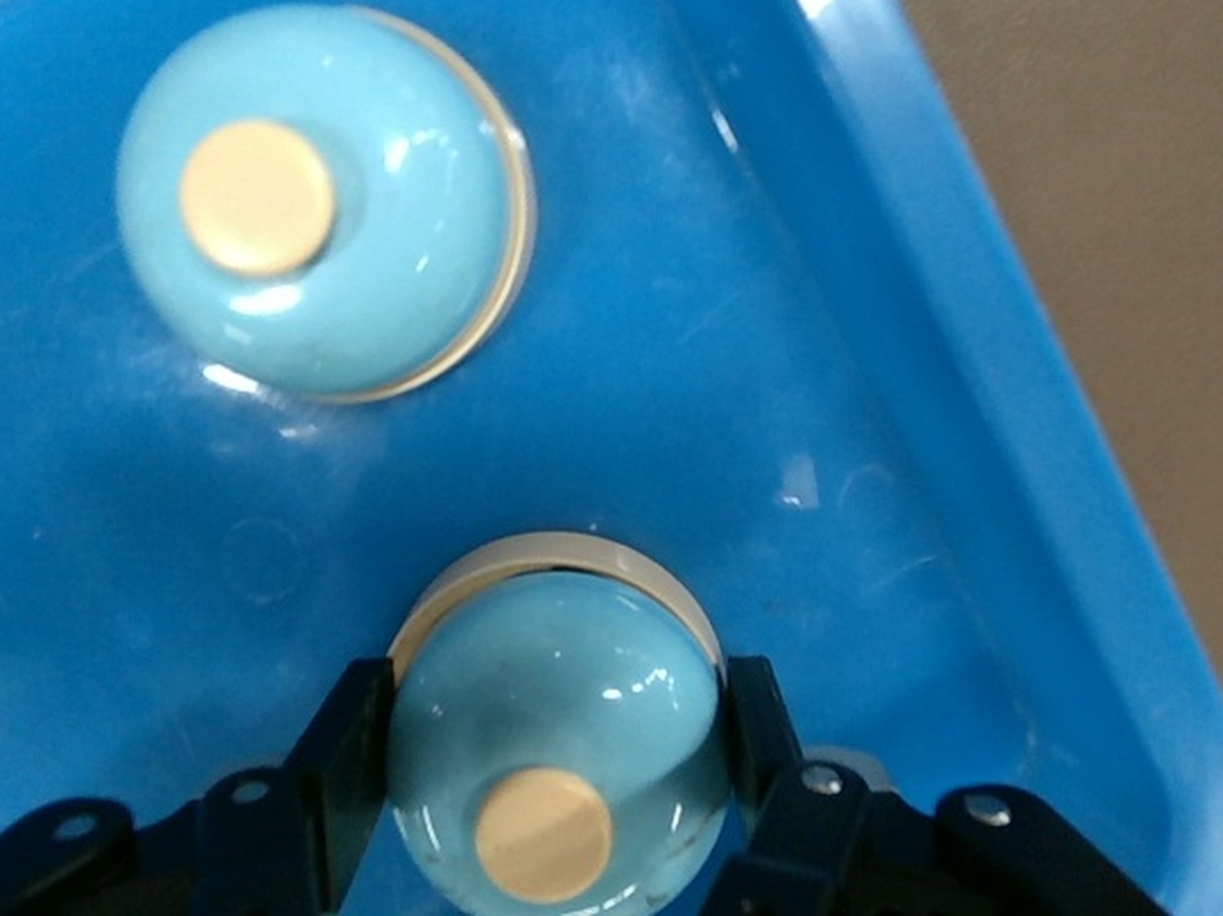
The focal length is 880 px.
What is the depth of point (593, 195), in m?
0.156
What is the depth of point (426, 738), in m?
0.133
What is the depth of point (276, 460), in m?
0.163
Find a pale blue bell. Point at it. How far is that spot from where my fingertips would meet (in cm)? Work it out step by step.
Where the fingertips would meet: at (558, 695), depth ≈ 16.4 cm
Pale blue bell: at (548, 736), depth ≈ 12.8 cm
Ahead = object depth − fingertip depth = 12.8 − 16.4 = -3.6 cm
Right of the fingertips ≈ 0.1 cm
Down from the fingertips ≈ -0.7 cm
Total distance = √(ahead² + right² + down²) = √((-3.6)² + 0.1² + (-0.7)²) = 3.7 cm
